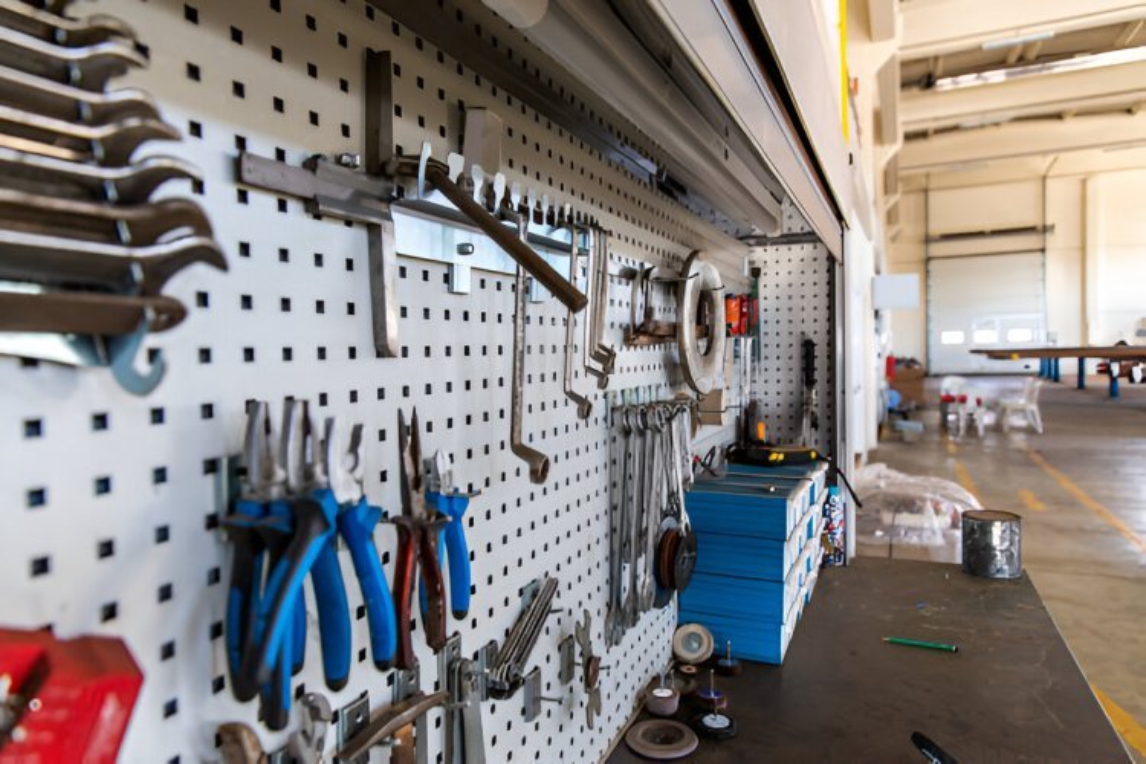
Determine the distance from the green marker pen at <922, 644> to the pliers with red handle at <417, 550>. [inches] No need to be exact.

38 inches

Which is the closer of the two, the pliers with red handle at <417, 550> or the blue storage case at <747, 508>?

the pliers with red handle

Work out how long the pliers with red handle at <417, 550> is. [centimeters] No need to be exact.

17 centimeters

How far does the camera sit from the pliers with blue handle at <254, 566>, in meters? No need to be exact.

0.49 meters

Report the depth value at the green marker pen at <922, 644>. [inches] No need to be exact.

50 inches

